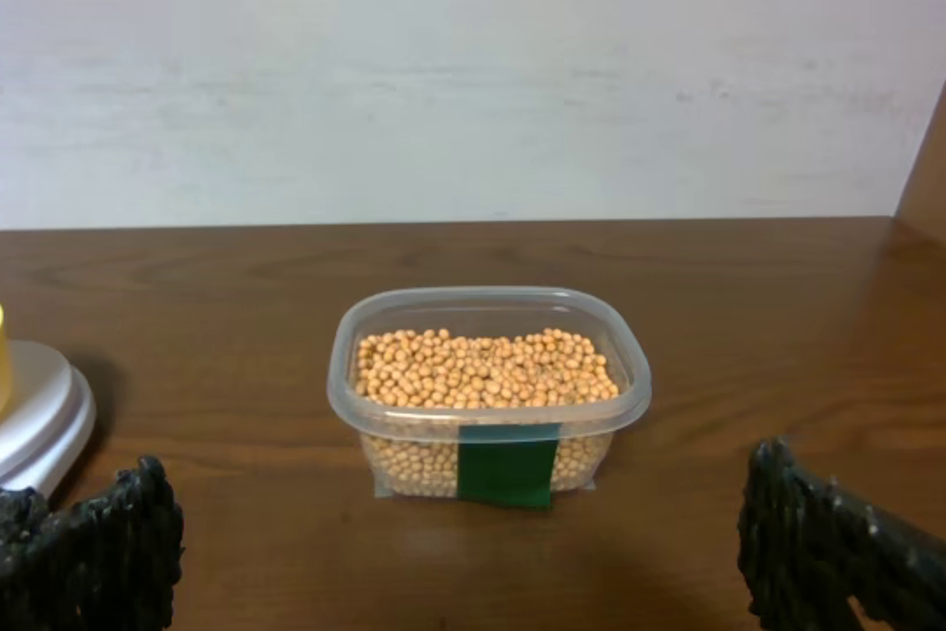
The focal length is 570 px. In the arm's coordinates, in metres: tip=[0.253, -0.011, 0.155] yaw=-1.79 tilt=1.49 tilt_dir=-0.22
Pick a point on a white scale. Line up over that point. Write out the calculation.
White scale: pixel (21, 456)
Going straight down, the gripper lands: below the picture
Offset right in the picture ≈ -0.214 m
Offset up in the picture ≈ 0.144 m
Picture right, in the arm's axes = (cos(yaw), sin(yaw)) = (cos(-1.79), sin(-1.79)) = (-0.217, -0.976)
Picture up, in the arm's axes = (-sin(yaw), cos(yaw)) = (0.976, -0.217)
Move = offset right * picture right + offset up * picture up = -0.214 * (-0.217, -0.976) + 0.144 * (0.976, -0.217) = (0.187, 0.178) m
Target = tip + move = (0.253, -0.011) + (0.187, 0.178) = (0.440, 0.167) m
Length of the move = sqrt(0.187^2 + 0.178^2) = 0.258 m
Lined up before moving (within 0.02 m)? 0.258 >= 0.02, so no
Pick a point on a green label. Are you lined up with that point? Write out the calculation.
Green label: pixel (505, 467)
Going straight down, the gripper lands: below the picture
Offset right in the picture ≈ 0.027 m
Offset up in the picture ≈ 0.133 m
Picture right, in the arm's axes = (cos(yaw), sin(yaw)) = (cos(-1.79), sin(-1.79)) = (-0.217, -0.976)
Picture up, in the arm's axes = (-sin(yaw), cos(yaw)) = (0.976, -0.217)
Move = offset right * picture right + offset up * picture up = 0.027 * (-0.217, -0.976) + 0.133 * (0.976, -0.217) = (0.124, -0.055) m
Target = tip + move = (0.253, -0.011) + (0.124, -0.055) = (0.377, -0.066) m
Length of the move = sqrt(0.124^2 + (-0.055)^2) = 0.136 m
Lined up (within 0.02 m)? 0.136 >= 0.02, so no
